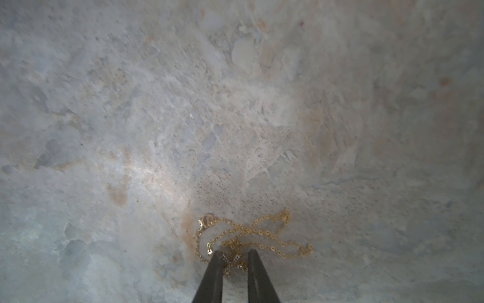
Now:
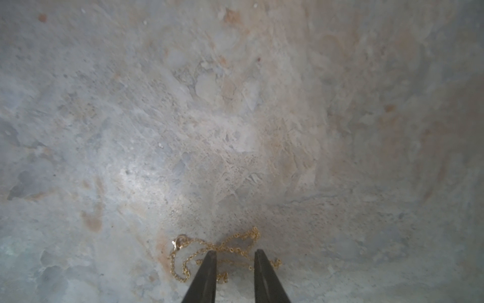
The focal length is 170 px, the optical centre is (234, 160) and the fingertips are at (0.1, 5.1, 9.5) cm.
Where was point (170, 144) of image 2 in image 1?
[201, 115]
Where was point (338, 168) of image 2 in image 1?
[382, 148]
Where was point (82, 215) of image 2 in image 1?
[107, 187]
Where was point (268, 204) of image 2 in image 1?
[302, 185]
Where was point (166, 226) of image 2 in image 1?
[193, 203]
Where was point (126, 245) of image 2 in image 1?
[151, 221]
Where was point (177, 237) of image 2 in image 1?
[204, 216]
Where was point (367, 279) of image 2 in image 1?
[405, 272]
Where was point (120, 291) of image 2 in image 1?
[143, 269]
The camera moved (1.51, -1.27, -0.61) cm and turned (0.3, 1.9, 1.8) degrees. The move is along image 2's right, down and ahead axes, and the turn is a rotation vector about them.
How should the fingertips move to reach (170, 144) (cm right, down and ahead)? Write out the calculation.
In image 1: (201, 115)
Lens distortion: small
With the camera's turn undone = (201, 115) rotated by (-0.3, -1.9, -1.8) degrees = (194, 117)
Parallax in y = 117 − 144 = -27 px
Pixels from centre = 117 − 160 = -43 px
Depth = (focal length × move down − pixels from centre × move ahead) ÷ parallax = (170 × (-1.27) − (-43) × (-0.61)) ÷ (-27) = (-215.9 − 26.23) ÷ (-27) = -242.13 ÷ (-27) = 9.0 cm
Right of the camera = (x − centre x) × depth ÷ focal length = (170 − 234) × 9.0 ÷ 170 = -3.4 cm
Down from the camera = (y − centre y) × depth ÷ focal length = (144 − 160) × 9.0 ÷ 170 = -0.8 cm
Offset = (right, down, depth) − fingertips = (-3.4, -0.8, 9.0) − (0.1, 5.1, 9.5) = (-3.5, -5.9, -0.5) cm
Is that point where the fingertips would close? no
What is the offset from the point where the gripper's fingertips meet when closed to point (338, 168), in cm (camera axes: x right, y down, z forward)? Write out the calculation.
In image 1: (382, 148)
Lens distortion: small
With the camera's turn undone = (382, 148) rotated by (-0.3, -1.9, -1.8) degrees = (372, 145)
Parallax in x = 372 − 338 = 34 px
Pixels from centre = 372 − 234 = 138 px
Depth = (focal length × move right − pixels from centre × move ahead) ÷ parallax = (170 × 1.51 − 138 × (-0.61)) ÷ 34 = (256.7 − (-84.18)) ÷ 34 = 340.88 ÷ 34 = 10.0 cm
Right of the camera = (x − centre x) × depth ÷ focal length = (338 − 234) × 10.0 ÷ 170 = 6.1 cm
Down from the camera = (y − centre y) × depth ÷ focal length = (168 − 160) × 10.0 ÷ 170 = 0.5 cm
Offset = (right, down, depth) − fingertips = (6.1, 0.5, 10.0) − (0.1, 5.1, 9.5) = (6.0, -4.6, 0.5) cm
Is that point where the fingertips would close? no
